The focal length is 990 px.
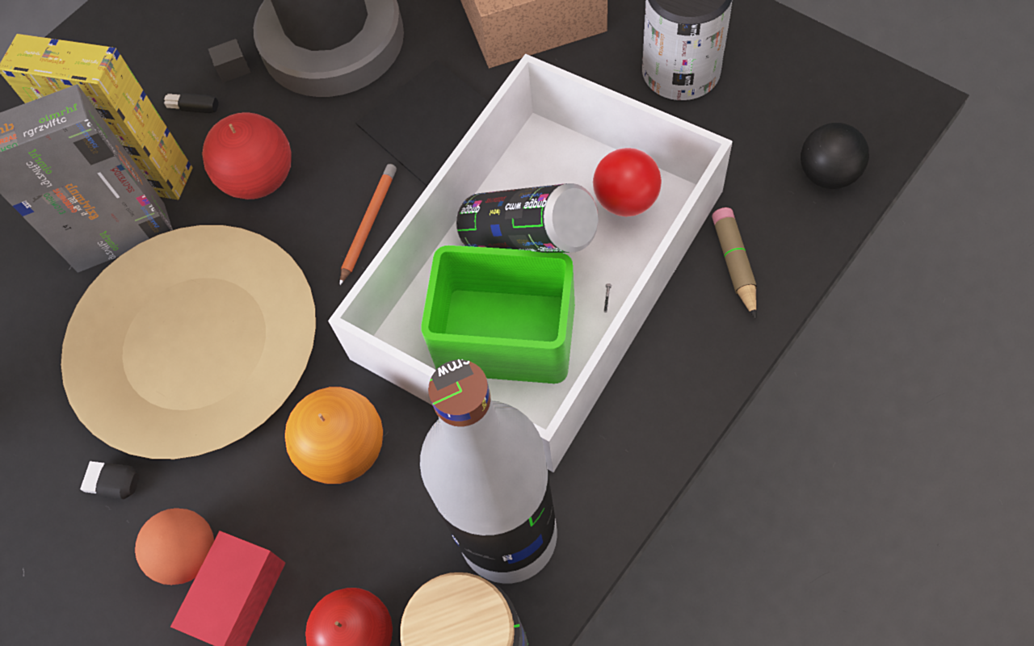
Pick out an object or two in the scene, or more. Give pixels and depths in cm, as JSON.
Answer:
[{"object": "ball", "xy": [834, 155], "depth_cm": 83.6}]

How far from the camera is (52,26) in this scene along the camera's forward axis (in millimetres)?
1891

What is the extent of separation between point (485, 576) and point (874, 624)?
0.778 metres

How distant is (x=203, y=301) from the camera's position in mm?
875

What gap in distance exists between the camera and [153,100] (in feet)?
3.230

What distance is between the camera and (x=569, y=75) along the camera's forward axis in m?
0.865

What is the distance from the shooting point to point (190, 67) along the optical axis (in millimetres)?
1000

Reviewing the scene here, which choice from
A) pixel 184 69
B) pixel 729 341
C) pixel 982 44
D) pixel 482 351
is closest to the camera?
pixel 482 351

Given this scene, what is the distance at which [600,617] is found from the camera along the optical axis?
1.341m

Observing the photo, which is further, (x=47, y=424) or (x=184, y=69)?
(x=184, y=69)

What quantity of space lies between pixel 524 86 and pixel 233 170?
268mm

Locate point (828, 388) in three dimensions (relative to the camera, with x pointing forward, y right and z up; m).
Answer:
(1.459, 0.457, -0.095)

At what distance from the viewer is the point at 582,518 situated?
0.770m

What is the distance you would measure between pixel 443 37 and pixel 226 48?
0.696 feet

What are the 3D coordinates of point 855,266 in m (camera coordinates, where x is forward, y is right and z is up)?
(1.542, 0.524, 0.088)

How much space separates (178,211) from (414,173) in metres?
0.223

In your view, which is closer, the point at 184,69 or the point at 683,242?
the point at 683,242

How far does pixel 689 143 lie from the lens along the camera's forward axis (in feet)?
2.773
